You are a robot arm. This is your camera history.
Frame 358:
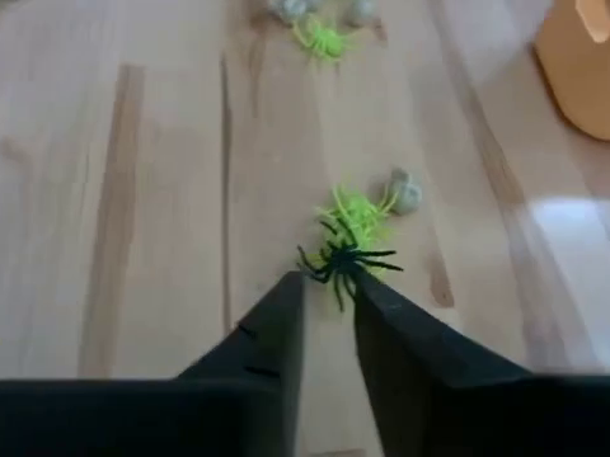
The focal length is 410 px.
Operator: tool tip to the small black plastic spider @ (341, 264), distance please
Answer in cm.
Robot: Around 4.3cm to the small black plastic spider @ (341, 264).
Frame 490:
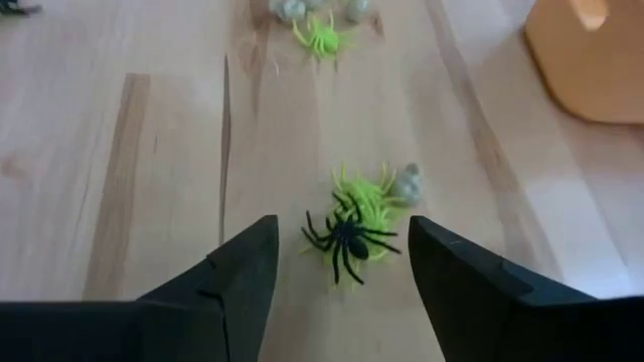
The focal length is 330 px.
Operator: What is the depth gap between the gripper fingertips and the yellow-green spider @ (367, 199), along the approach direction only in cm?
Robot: Approximately 2.8cm.
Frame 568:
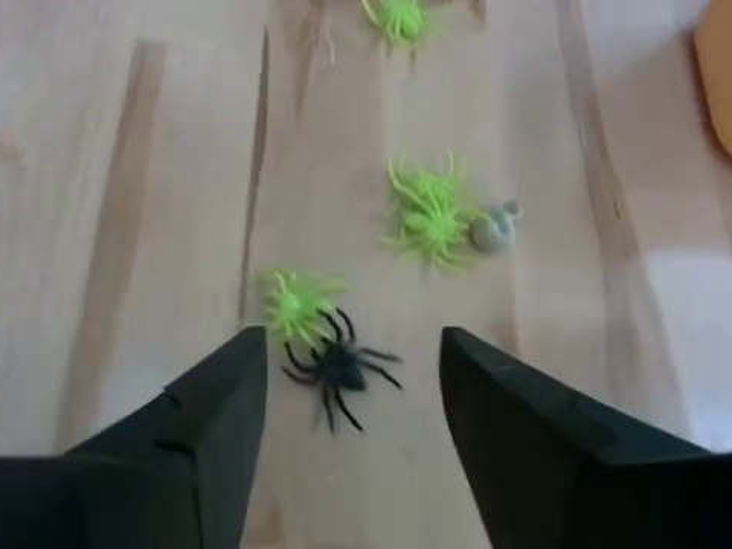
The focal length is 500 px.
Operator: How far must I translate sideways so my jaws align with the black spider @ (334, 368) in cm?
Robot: From here, 0.6cm to the left.
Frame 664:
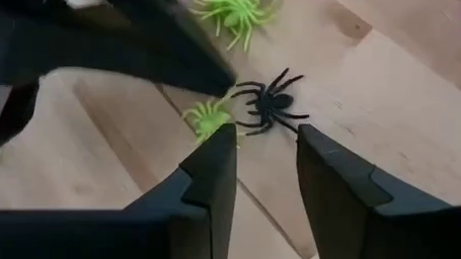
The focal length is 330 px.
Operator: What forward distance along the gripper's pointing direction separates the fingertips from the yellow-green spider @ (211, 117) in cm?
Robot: The yellow-green spider @ (211, 117): 4.2cm.
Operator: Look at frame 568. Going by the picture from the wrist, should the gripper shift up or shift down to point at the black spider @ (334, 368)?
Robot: Looks like down.
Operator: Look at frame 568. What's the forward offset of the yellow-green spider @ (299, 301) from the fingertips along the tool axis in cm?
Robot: 3.9cm or so.
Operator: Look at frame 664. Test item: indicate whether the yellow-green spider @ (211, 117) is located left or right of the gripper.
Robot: Left.
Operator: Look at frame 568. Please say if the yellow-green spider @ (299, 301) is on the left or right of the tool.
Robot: Left.
